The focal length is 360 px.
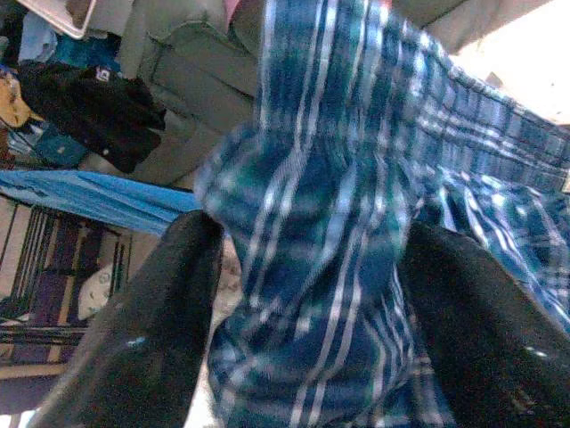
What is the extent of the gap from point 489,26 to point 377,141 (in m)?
1.05

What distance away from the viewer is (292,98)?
0.268ft

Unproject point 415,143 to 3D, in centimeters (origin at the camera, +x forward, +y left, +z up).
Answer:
(10.5, -3.7, 2.1)

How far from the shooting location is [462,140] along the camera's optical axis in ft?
0.43

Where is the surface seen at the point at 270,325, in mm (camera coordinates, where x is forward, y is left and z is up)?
(81, 4, -25)

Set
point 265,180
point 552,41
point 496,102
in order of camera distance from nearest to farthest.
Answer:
1. point 265,180
2. point 496,102
3. point 552,41

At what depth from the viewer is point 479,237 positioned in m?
0.12

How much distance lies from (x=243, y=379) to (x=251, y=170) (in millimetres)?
47

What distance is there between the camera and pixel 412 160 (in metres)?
0.11

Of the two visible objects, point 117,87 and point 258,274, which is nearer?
point 258,274

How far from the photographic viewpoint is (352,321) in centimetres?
8.0

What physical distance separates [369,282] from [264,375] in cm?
3.1

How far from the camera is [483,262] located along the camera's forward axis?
73mm

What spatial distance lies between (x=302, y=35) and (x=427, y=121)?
0.05m

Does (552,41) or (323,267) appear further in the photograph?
(552,41)

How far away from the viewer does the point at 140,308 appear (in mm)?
61

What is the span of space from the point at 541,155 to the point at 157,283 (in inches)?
7.12

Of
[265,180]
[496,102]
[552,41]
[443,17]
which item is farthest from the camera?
[443,17]

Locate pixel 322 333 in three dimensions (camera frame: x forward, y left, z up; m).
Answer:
(0.079, -0.008, -0.026)

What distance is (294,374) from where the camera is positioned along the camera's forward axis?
3.13 inches

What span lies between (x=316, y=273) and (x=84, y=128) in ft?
3.19

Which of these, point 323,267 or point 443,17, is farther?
point 443,17

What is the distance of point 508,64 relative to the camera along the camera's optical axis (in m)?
0.85
